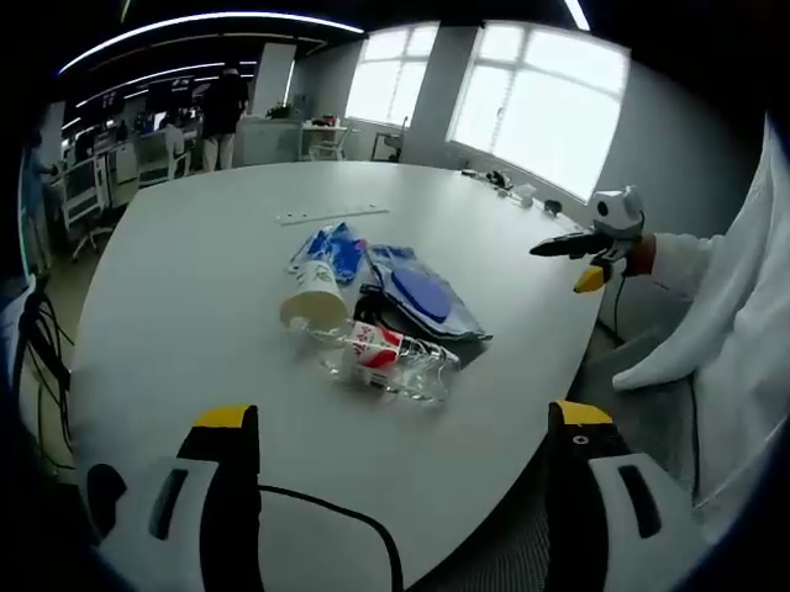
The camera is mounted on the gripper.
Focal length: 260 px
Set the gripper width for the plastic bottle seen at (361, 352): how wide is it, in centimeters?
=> 5.5 cm.
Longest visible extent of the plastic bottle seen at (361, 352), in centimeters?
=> 15.8 cm.
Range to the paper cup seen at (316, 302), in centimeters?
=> 26.2 cm.
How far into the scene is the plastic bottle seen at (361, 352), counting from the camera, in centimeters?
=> 23.1 cm.
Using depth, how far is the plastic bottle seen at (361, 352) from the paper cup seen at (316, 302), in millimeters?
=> 75 mm.
